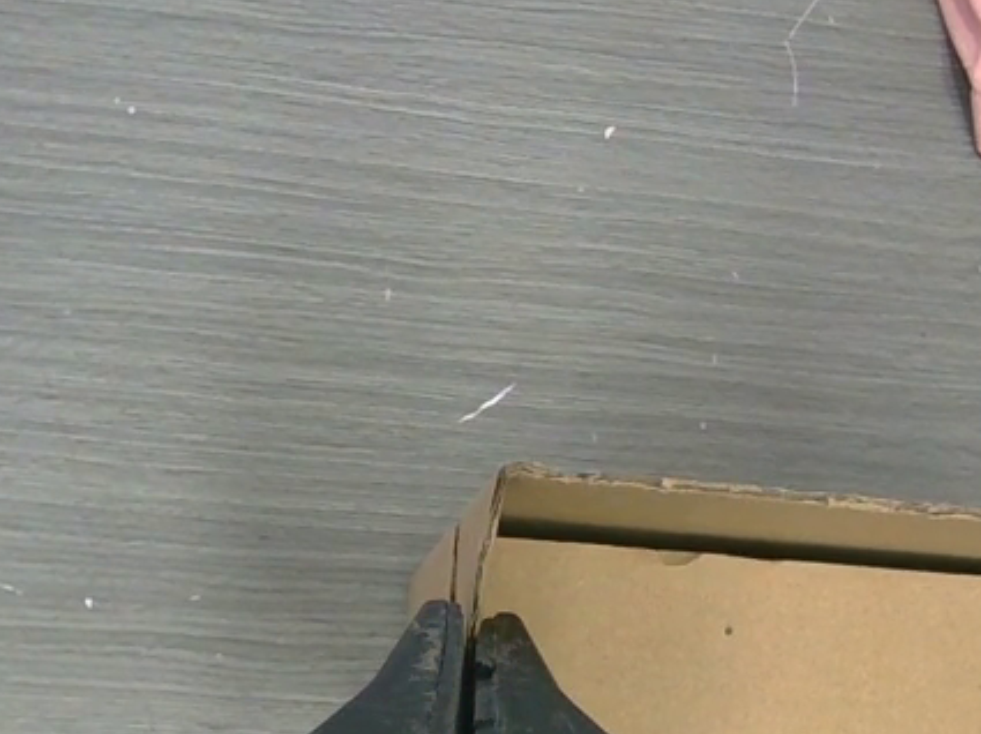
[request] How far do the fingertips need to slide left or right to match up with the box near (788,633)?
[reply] 6.0 centimetres to the right
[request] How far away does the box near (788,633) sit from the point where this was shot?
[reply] 18.5 centimetres
